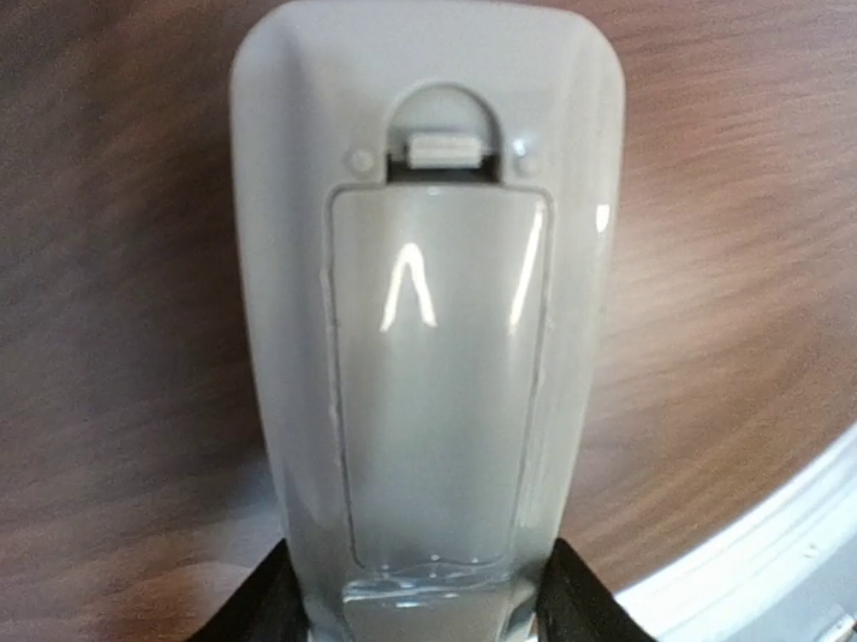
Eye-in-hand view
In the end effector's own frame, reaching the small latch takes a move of 0.00 meters right, 0.08 meters up and 0.01 meters back.
